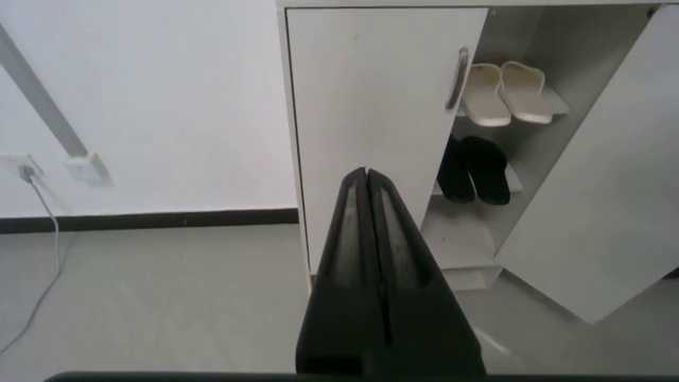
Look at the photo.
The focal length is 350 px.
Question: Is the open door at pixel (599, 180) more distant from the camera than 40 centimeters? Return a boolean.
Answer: True

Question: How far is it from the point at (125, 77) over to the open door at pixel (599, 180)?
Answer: Best guess: 93.1 centimeters.

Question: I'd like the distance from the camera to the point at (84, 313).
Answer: Around 90.4 centimeters.

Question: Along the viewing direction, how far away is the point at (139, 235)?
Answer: That's 105.5 centimeters.

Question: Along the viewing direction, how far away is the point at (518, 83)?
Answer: Approximately 62.0 centimeters.

